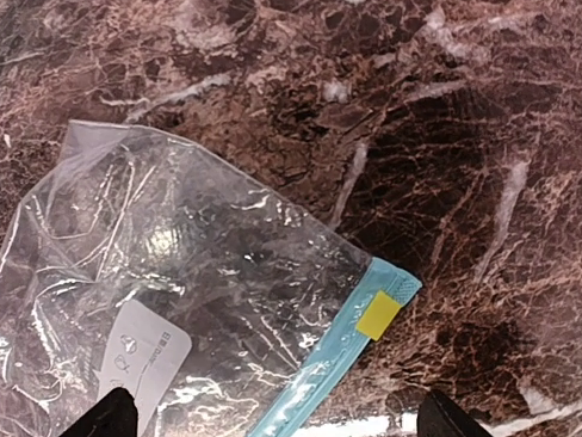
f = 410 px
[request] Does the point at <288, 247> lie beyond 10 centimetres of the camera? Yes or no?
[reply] yes
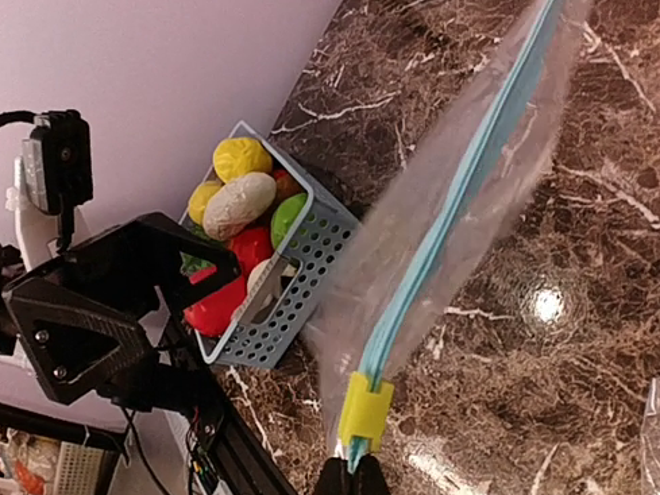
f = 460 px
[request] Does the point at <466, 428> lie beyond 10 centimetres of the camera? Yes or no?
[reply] yes
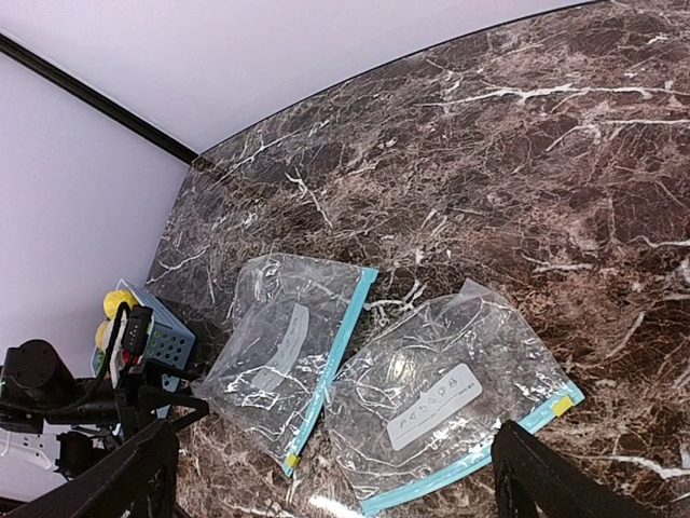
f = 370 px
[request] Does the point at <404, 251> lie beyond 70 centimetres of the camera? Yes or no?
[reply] no
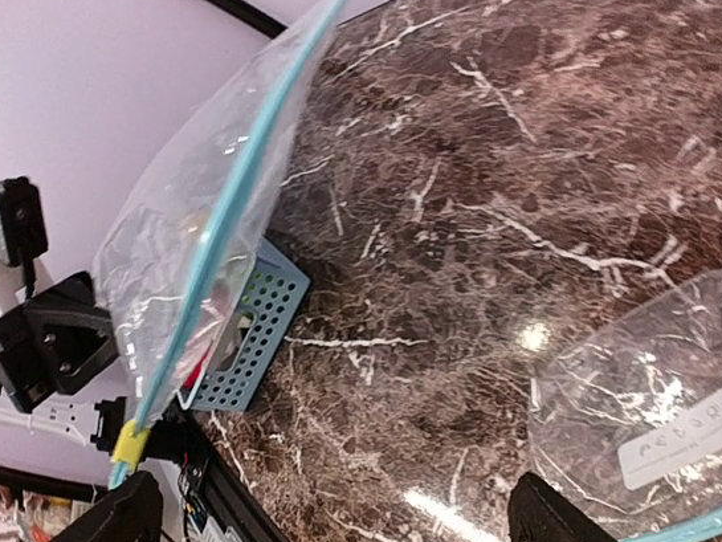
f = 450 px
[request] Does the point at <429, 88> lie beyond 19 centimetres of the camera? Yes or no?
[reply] yes
